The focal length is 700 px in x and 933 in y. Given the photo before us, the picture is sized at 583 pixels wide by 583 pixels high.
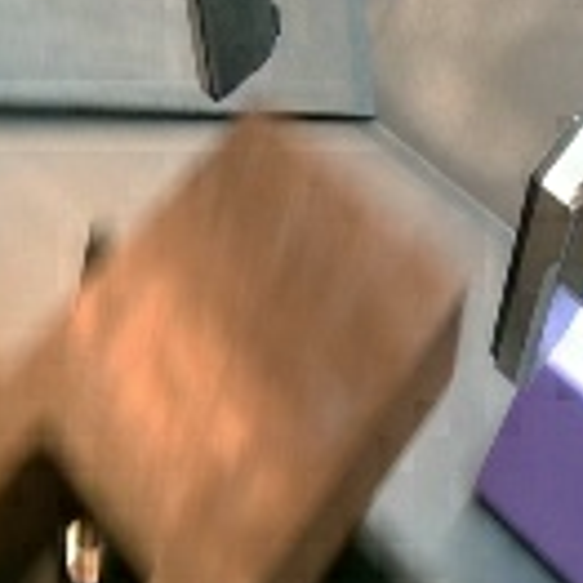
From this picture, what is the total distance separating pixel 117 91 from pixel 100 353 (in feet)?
0.86

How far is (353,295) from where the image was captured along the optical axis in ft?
0.45

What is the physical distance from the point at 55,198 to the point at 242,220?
179 millimetres

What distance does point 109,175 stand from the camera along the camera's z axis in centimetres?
33.3

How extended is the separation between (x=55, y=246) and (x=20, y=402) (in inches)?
5.85

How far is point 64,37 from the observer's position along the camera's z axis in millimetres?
357

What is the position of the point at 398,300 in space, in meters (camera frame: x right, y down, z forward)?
(0.021, 0.001, 0.135)

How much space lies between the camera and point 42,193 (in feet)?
0.97

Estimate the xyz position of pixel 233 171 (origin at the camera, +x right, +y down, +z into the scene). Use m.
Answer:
(-0.012, -0.019, 0.153)

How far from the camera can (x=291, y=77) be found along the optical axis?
0.51 metres

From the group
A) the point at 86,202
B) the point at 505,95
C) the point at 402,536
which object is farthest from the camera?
the point at 505,95

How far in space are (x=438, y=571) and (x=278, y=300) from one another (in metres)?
0.13

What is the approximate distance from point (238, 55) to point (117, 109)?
0.22 meters

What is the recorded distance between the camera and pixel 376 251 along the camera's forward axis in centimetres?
14.0

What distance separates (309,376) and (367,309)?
0.050 ft

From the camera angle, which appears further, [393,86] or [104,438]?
[393,86]

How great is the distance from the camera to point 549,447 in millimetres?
244

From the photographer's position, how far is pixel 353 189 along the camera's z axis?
0.484 feet

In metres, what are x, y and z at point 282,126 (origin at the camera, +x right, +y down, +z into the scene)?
(-0.002, -0.028, 0.158)

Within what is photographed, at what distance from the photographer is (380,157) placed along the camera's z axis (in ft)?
1.77

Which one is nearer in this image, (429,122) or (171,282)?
(171,282)

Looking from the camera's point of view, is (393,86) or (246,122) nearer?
(246,122)

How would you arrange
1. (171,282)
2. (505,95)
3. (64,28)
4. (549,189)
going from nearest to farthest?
(549,189)
(171,282)
(64,28)
(505,95)
